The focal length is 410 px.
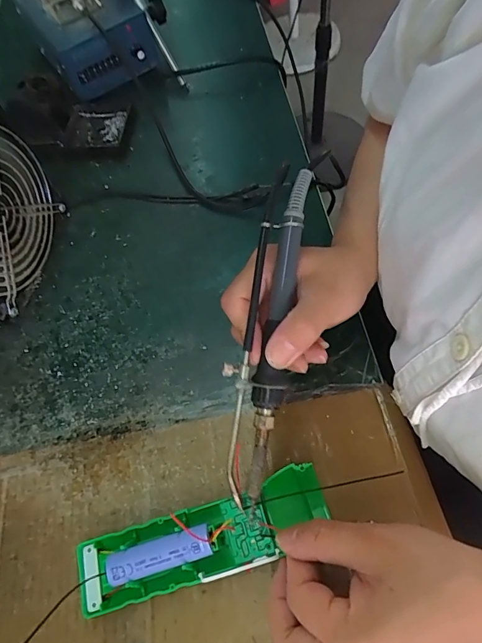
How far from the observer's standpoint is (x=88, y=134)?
42.7 cm

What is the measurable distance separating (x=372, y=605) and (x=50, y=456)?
0.235 metres

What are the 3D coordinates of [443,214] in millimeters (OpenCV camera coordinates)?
(104, -55, 211)

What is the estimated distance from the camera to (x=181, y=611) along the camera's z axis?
25.3cm

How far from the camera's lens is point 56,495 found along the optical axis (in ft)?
0.951

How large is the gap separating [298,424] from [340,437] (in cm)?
3.1

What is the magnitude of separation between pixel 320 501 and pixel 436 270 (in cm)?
15.6

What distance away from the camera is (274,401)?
23.9cm

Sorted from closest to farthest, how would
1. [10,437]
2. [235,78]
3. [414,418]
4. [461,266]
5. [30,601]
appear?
1. [461,266]
2. [414,418]
3. [30,601]
4. [10,437]
5. [235,78]

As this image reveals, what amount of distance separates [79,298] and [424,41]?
31.5cm

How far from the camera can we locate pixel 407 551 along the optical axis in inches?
7.75

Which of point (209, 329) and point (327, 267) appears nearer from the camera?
point (327, 267)

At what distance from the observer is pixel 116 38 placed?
1.272 feet

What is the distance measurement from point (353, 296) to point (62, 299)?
25.8 centimetres

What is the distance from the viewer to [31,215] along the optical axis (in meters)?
0.352

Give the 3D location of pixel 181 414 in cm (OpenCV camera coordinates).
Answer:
(-4.6, 7.2, 31.6)

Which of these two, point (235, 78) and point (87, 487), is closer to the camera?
point (87, 487)

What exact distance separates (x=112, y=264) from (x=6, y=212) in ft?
0.306

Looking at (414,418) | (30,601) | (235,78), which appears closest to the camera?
(414,418)

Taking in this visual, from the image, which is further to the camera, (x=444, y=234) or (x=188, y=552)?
(x=188, y=552)

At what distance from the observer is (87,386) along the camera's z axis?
1.093ft

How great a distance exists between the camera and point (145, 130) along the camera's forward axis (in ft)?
1.432

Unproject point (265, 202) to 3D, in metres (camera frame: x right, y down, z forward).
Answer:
(0.023, -0.111, 0.383)
